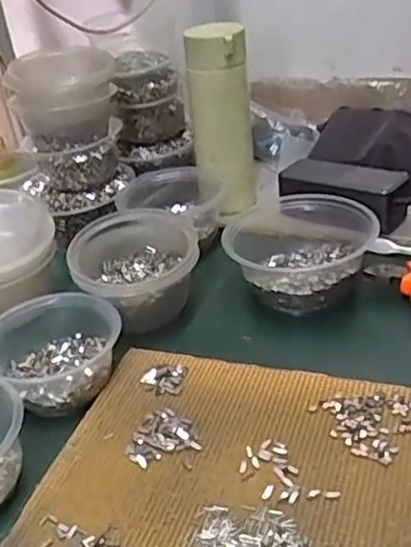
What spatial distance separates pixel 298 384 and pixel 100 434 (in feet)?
0.508

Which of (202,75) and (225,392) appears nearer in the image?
(225,392)

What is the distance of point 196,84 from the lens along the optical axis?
681 millimetres

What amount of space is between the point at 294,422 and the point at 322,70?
65.0 centimetres

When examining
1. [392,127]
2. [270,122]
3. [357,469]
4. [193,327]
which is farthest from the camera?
[270,122]

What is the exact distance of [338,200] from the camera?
61.6cm

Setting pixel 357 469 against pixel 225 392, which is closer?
pixel 357 469

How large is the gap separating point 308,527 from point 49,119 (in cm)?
47.7

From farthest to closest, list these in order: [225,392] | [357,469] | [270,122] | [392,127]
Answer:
[270,122] → [392,127] → [225,392] → [357,469]

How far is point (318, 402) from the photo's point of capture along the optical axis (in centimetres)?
46.8

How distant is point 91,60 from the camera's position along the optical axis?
0.709 metres

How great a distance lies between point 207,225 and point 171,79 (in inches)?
7.95

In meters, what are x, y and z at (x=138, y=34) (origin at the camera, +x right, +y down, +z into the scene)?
(-0.085, -0.299, 0.826)

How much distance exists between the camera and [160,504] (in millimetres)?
413

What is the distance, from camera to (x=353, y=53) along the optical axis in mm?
886

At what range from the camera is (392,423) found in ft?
1.444

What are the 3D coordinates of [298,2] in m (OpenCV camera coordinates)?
(0.118, -0.346, 0.850)

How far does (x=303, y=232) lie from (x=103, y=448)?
341 mm

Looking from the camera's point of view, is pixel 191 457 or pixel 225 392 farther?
pixel 225 392

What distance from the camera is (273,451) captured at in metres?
0.434

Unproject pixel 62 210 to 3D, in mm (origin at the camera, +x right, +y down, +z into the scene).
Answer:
(-151, -66, 679)

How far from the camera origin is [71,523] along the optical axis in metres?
0.406

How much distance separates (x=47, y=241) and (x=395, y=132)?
0.388 metres
